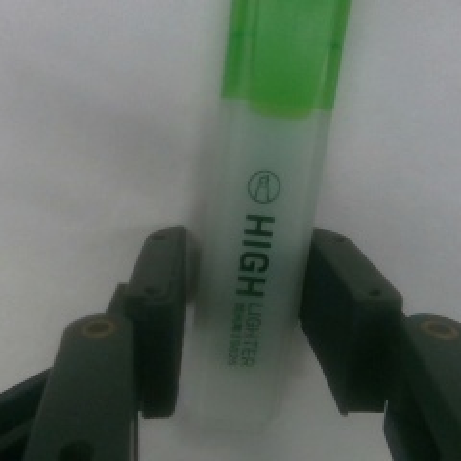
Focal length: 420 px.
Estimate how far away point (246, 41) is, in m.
0.076
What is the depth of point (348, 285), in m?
0.073
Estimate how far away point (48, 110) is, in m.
0.103
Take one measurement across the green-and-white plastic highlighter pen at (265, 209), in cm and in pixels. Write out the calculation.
Actual span ~ 2.0 cm
Edges: (212, 202), (311, 216)
Span in pixels = sqrt((311 - 212)**2 + (216 - 202)**2) = 100 px
